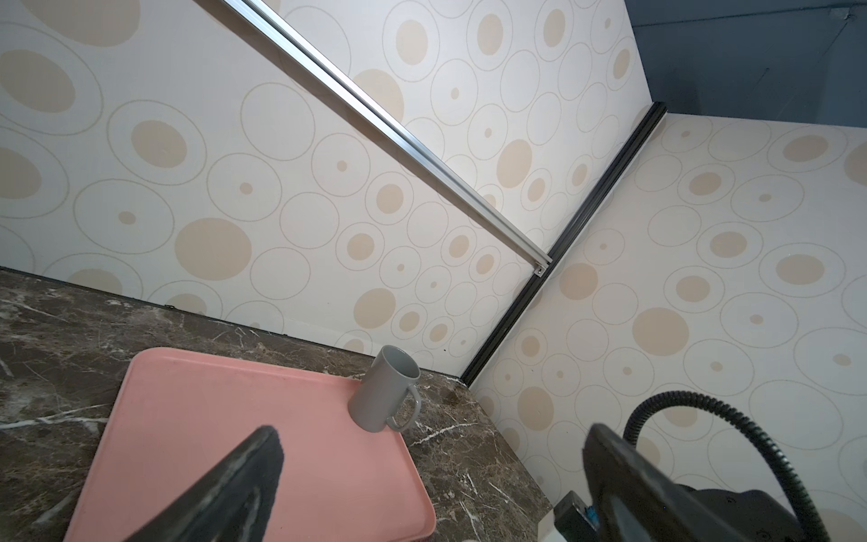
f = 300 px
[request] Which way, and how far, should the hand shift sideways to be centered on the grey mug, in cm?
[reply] 5.5 centimetres to the left
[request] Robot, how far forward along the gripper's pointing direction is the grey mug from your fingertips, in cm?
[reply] 30.5 centimetres
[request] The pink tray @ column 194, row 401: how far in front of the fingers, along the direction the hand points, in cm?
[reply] 20.6 centimetres
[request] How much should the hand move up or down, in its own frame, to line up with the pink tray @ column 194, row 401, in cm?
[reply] 21.3 centimetres down
